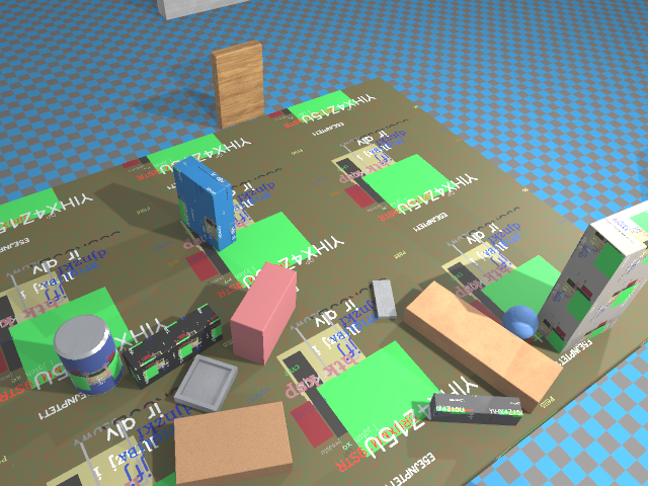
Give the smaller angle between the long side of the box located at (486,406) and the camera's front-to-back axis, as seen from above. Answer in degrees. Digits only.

88

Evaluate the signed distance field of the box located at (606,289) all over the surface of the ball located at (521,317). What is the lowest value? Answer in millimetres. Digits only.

10

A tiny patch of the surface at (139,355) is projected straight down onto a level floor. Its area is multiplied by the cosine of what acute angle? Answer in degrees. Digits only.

0

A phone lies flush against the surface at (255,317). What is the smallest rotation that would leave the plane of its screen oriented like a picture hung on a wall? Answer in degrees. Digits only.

90

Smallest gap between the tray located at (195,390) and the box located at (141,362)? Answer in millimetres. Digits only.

7

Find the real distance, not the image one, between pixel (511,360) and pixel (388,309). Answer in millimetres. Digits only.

216

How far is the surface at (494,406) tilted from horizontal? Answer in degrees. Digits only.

0

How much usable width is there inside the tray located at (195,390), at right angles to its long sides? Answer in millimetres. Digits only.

55

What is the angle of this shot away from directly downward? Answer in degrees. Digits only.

43

